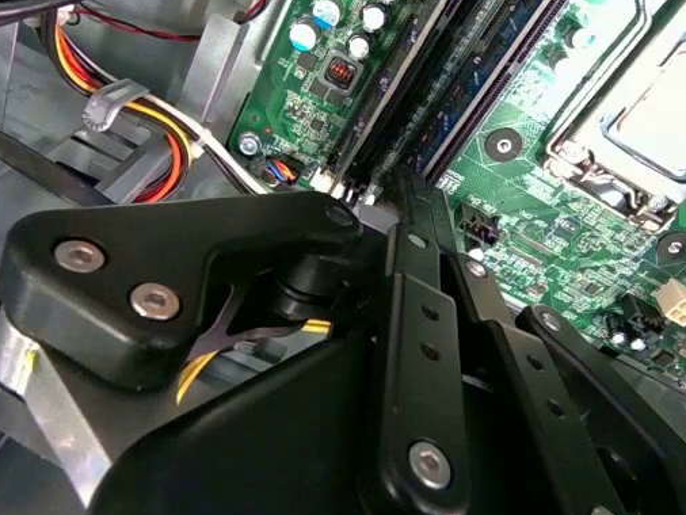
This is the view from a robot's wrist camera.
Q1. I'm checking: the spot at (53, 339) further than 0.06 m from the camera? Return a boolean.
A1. true

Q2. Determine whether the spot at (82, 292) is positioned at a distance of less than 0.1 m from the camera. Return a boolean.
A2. true

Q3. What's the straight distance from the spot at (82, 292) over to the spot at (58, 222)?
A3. about 0.015 m

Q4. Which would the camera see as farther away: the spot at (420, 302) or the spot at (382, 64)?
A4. the spot at (382, 64)

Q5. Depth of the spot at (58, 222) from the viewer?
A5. about 0.081 m

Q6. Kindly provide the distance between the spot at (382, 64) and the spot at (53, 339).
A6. about 0.115 m

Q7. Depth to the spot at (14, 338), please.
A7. about 0.078 m

